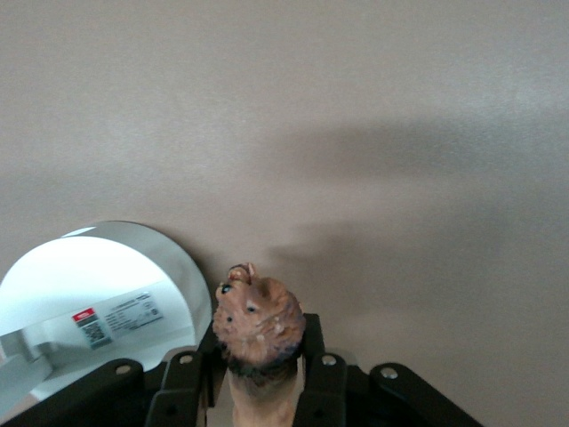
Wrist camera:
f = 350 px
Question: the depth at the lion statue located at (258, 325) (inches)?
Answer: 4.6 in.

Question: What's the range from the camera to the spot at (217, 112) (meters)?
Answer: 0.203 m.

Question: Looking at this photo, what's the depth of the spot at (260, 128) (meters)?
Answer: 0.204 m.

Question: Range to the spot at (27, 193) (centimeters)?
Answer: 21.6 cm.

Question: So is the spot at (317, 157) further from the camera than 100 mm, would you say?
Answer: Yes.

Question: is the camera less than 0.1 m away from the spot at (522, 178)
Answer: No.

